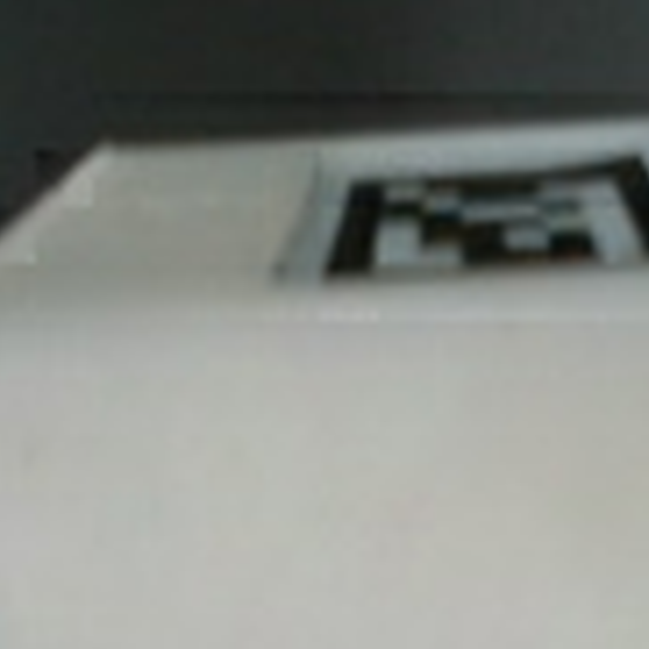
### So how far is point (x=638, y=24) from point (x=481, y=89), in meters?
0.020m

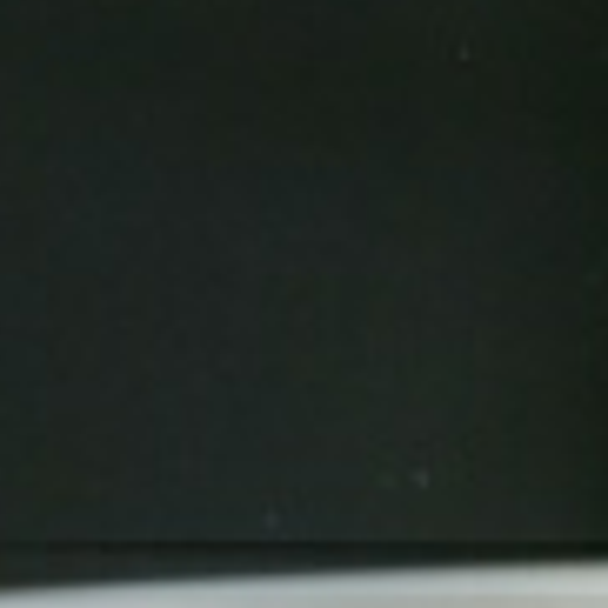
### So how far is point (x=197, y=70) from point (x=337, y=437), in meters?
0.034m

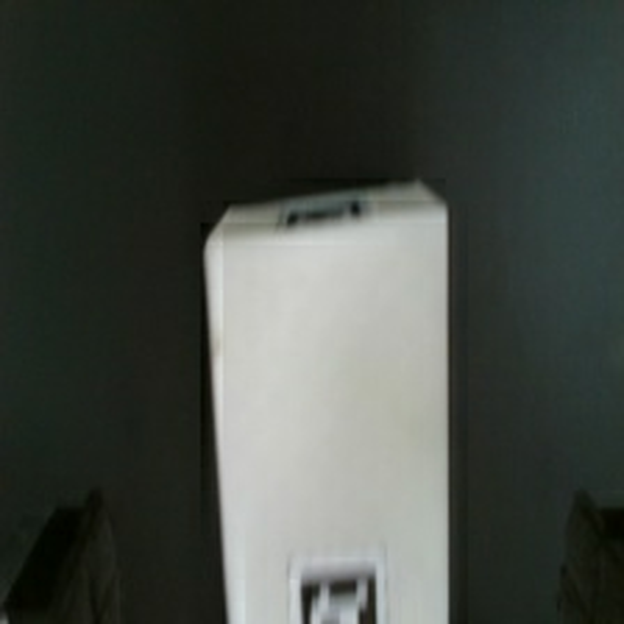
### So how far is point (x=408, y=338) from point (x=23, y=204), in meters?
0.117m

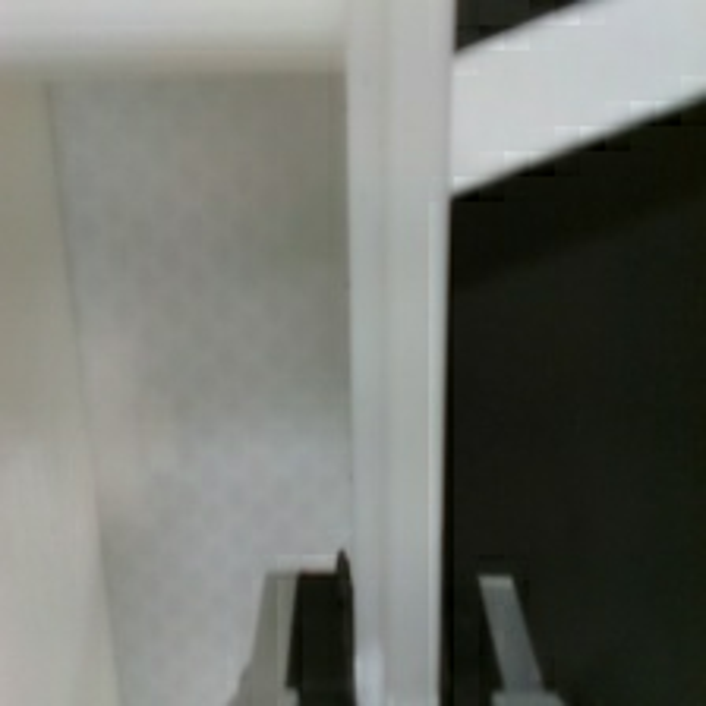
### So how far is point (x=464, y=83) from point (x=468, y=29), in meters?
0.032m

